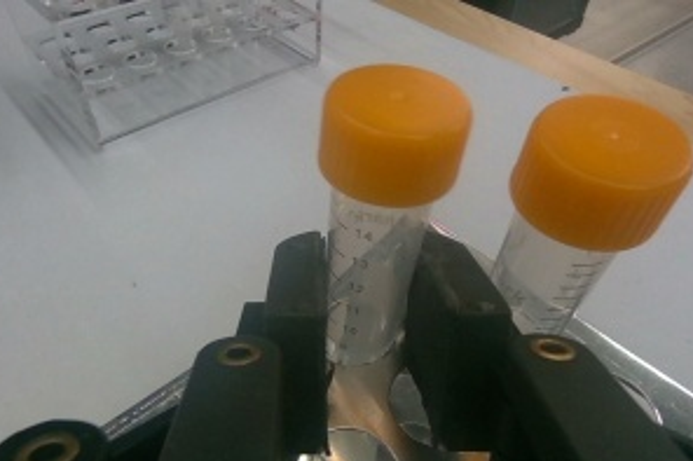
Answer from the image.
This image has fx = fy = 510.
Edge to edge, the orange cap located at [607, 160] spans 20 mm.
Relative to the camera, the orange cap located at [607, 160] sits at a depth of 64 mm.
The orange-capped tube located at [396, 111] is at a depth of 58 mm.
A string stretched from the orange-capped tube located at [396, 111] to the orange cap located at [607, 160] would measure 28 mm.
